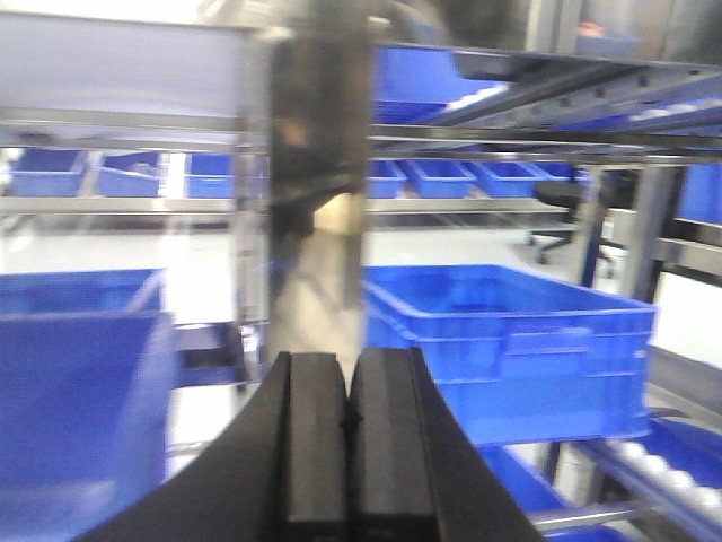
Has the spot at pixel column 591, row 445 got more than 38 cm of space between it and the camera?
yes
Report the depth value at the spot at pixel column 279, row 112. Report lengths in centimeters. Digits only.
19.4
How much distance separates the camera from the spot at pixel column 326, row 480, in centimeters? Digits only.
8.0
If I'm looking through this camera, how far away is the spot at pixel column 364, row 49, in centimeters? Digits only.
19.5
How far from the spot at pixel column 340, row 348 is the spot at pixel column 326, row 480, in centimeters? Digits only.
15.0
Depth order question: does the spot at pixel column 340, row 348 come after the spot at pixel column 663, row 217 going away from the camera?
no
